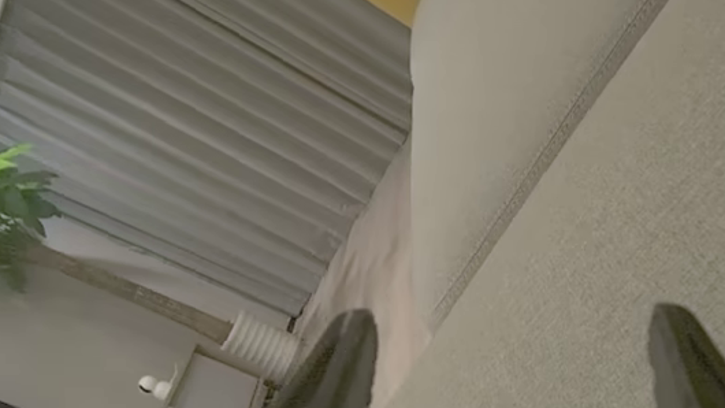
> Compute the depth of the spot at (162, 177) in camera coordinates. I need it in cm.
426.1 centimeters
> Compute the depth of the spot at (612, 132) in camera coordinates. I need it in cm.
35.4 centimeters
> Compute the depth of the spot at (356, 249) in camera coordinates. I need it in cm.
369.8 centimeters
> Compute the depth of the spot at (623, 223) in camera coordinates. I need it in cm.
28.6 centimeters
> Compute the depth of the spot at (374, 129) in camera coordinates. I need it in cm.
402.0 centimeters
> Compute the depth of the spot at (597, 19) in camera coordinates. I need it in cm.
58.7 centimeters
